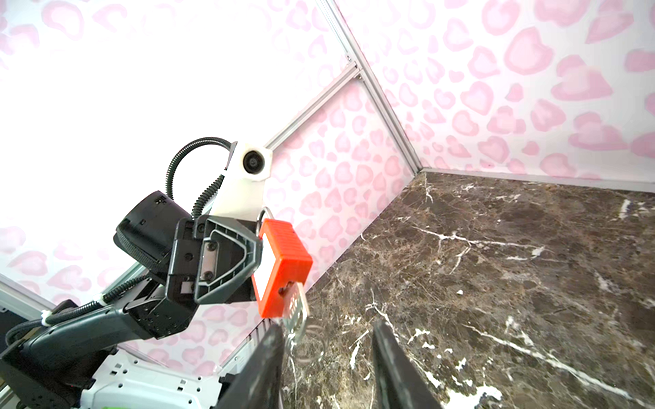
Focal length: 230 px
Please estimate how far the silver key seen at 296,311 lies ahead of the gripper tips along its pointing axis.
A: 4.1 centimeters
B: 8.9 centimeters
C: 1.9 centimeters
C
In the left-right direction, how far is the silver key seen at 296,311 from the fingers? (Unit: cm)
left by 1.4 centimeters
